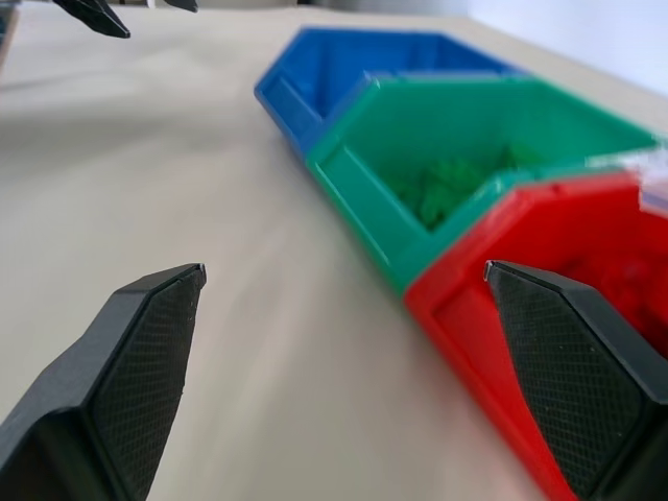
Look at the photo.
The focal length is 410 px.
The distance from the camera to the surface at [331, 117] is two hundred fifty-nine millimetres.
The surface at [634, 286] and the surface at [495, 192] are seventy-eight millimetres apart.
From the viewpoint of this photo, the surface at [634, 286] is one hundred eighty-three millimetres away.
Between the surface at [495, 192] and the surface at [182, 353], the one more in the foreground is the surface at [182, 353].
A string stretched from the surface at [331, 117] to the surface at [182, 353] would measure two hundred five millimetres.
